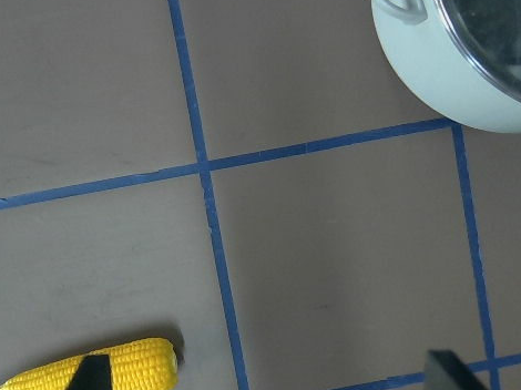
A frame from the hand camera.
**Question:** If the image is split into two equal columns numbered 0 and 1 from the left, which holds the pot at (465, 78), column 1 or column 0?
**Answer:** Column 1.

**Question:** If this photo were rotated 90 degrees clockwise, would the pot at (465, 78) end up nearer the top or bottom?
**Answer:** Bottom.

